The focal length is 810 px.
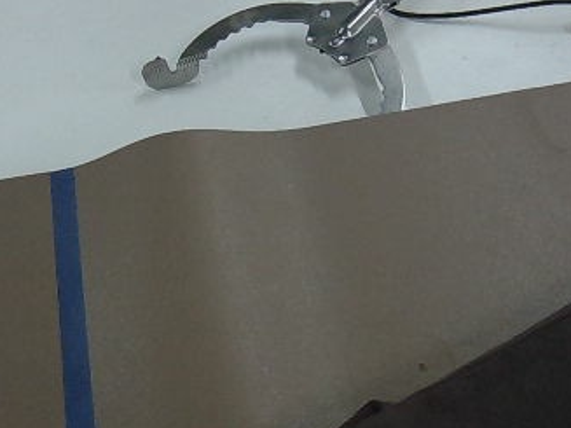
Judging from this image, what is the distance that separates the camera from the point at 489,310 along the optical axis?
299mm

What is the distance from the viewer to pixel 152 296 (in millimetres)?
303

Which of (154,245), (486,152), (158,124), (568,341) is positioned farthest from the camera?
(158,124)

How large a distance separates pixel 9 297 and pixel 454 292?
0.550 feet

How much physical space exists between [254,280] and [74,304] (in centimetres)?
6.8

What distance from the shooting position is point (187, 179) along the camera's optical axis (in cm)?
33.0

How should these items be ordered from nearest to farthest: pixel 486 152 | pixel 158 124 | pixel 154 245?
pixel 154 245 < pixel 486 152 < pixel 158 124

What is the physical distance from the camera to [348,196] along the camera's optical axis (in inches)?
12.88

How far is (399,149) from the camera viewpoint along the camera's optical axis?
34.0cm

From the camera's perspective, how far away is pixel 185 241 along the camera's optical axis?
315 millimetres

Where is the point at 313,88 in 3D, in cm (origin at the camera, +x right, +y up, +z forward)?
(1.7, 7.7, 50.2)

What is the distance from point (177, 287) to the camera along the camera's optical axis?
30.4 cm

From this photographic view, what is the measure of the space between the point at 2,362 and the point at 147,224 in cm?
7.5

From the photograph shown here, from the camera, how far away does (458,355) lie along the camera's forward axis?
0.289 m

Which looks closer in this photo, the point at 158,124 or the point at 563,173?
the point at 563,173

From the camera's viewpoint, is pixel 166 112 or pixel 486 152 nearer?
pixel 486 152

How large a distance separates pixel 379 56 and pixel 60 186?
0.768 feet

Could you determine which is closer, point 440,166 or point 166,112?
point 440,166

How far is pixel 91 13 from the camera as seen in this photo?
543 millimetres

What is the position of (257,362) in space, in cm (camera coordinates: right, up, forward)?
(-1.0, -5.3, 28.8)

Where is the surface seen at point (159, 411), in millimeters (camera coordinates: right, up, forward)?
(-44, -69, 278)

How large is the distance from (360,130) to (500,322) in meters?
0.101

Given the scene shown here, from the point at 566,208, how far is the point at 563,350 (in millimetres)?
67
